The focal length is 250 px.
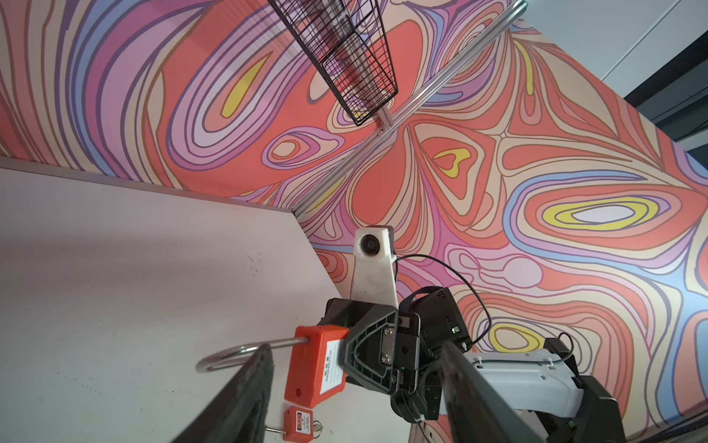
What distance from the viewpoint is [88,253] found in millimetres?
325

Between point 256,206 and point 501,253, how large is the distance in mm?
732

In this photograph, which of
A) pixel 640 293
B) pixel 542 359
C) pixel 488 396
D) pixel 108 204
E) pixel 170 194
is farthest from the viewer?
pixel 640 293

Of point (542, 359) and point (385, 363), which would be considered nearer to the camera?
point (385, 363)

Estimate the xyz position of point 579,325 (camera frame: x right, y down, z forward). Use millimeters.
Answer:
(582, 264, 646)

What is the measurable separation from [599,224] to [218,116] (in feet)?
3.09

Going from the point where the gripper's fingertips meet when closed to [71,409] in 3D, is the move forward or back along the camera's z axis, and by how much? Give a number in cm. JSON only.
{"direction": "forward", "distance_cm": 14.5}

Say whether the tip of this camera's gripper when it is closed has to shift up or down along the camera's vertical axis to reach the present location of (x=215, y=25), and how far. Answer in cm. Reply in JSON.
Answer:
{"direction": "up", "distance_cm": 32.0}

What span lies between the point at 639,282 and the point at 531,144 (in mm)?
411

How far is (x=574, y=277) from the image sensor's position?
656 mm

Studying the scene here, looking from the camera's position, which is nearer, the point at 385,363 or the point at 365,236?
the point at 385,363

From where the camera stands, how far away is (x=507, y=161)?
73.1 centimetres

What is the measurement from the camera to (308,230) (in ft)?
3.10

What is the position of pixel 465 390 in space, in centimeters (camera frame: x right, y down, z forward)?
(3.1, 4.6, 7.1)

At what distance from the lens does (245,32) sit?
40.3cm

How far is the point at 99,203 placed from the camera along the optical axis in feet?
1.24

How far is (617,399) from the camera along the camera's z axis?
24.11 inches

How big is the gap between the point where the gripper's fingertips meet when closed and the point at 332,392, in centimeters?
8.6

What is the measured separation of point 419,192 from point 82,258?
2.480 ft

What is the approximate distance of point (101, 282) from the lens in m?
0.32

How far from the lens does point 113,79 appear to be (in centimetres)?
34.5

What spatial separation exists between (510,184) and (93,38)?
0.89 meters

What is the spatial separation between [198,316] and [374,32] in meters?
0.58

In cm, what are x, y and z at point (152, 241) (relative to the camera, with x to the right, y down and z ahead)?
(-33.5, 3.7, 40.5)

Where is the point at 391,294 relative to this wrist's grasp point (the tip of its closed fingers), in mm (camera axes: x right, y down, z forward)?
(37, 24, 166)

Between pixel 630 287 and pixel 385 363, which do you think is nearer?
pixel 385 363

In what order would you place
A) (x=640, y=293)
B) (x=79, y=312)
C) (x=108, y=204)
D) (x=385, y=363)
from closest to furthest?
1. (x=385, y=363)
2. (x=79, y=312)
3. (x=108, y=204)
4. (x=640, y=293)
